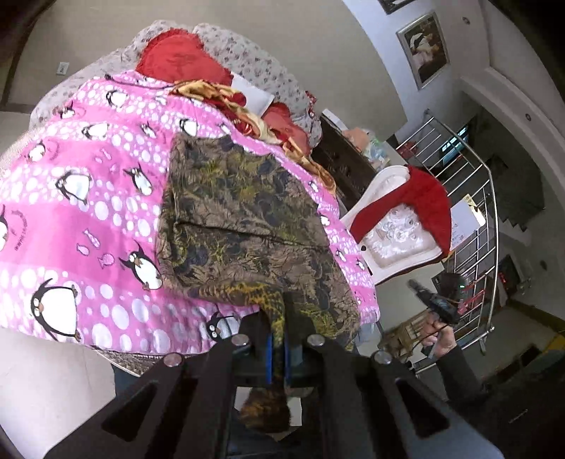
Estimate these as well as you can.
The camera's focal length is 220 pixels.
(1) depth from camera for the point at x=94, y=177
Solution: Roughly 184 mm.
(2) How far is the pink penguin blanket at pixel x=88, y=212 from the point at x=446, y=183?
Solution: Roughly 4170 mm.
(3) What's the range from the camera to the pink penguin blanket at pixel x=88, y=212?
Solution: Roughly 163 mm.
(4) How long would a straight line from the point at x=357, y=144 to the point at x=224, y=366 be?
Solution: Roughly 1838 mm.
(5) I need the actual distance from the point at x=196, y=216 to the point at x=426, y=230, not the on-screen one.
Solution: Roughly 938 mm.
